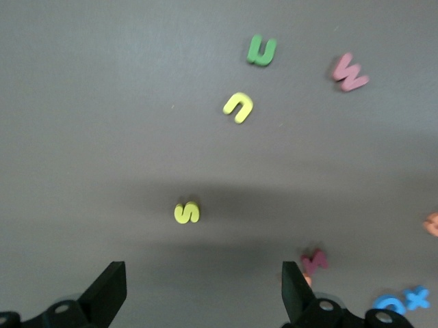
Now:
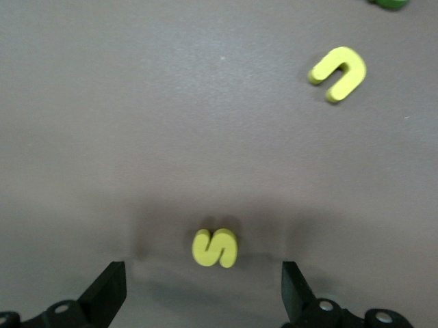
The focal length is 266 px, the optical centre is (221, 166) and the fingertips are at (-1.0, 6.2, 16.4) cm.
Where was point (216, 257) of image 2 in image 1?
[188, 217]
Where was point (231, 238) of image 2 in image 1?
[195, 205]
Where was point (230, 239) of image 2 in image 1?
[195, 206]
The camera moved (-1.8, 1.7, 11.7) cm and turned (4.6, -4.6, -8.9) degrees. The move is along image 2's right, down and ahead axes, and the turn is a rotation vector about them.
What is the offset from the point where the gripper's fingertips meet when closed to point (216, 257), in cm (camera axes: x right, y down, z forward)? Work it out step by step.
Match in image 1: (188, 217)
Lens distortion: small, but the parallax is too slight for a reliable depth
Depth by eye: about 14.8 cm
Right of the camera = (x - centre x) * depth / focal length = (216 - 221) * 14.8 / 266 = -0.3 cm
Down from the camera = (y - centre y) * depth / focal length = (257 - 166) * 14.8 / 266 = 5.1 cm
Offset = (right, down, depth) - fingertips = (-0.3, 5.1, 14.8) - (-1.0, 6.2, 16.4) = (0.7, -1.1, -1.6) cm
If I closed now, would that point be between the fingertips? maybe
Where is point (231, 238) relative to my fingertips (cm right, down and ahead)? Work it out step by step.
Match in image 1: (195, 205)
Lens distortion: small
Without the rotation = (195, 205) rotated by (-4.6, 4.6, 8.9) degrees = (209, 224)
Parallax in x = 209 - 231 = -22 px
Pixels from centre = 209 - 221 = -12 px
Depth = (focal length * move right - pixels from centre * move ahead) / parallax = (266 * (-1.8) - (-12) * 11.7) / (-22) = (-478.8 - (-140.4)) / (-22) = -338.4 / (-22) = 15.4 cm
Right of the camera = (x - centre x) * depth / focal length = (231 - 221) * 15.4 / 266 = 0.6 cm
Down from the camera = (y - centre y) * depth / focal length = (238 - 166) * 15.4 / 266 = 4.2 cm
Offset = (right, down, depth) - fingertips = (0.6, 4.2, 15.4) - (-1.0, 6.2, 16.4) = (1.6, -2.0, -1.0) cm
If I closed now, would that point be between the fingertips? no
